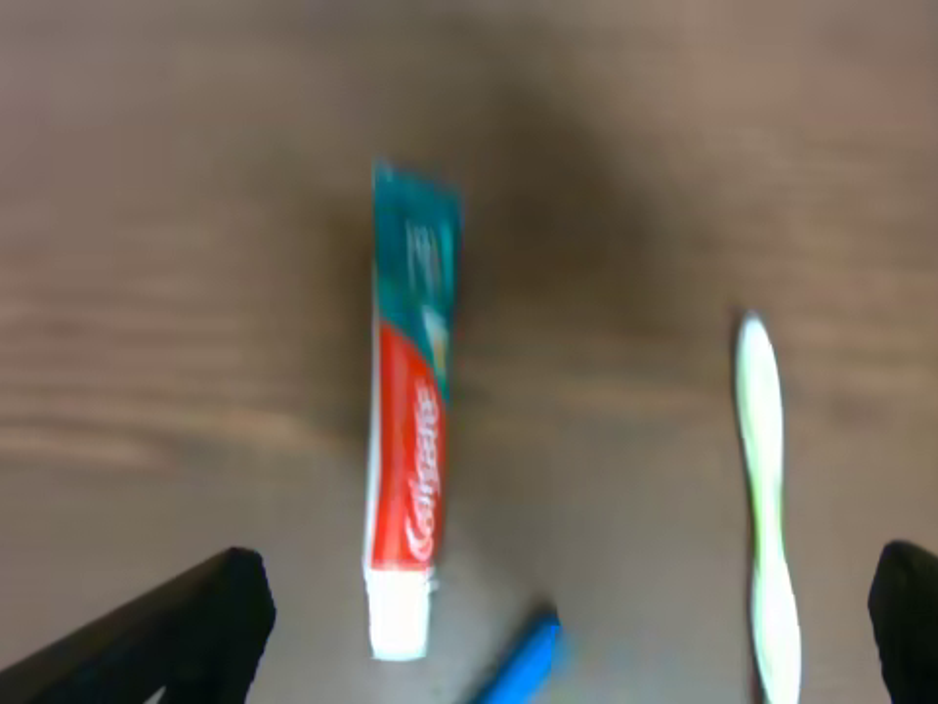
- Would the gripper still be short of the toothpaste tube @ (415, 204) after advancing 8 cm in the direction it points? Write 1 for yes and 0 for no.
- 1
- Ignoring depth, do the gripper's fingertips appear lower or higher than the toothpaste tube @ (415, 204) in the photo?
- The gripper's fingertips are lower in the photo.
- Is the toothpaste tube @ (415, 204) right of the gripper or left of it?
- Left, no doubt.
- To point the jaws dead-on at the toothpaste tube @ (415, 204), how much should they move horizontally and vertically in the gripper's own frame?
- It's 4.5 cm to the left and 2.5 cm up.
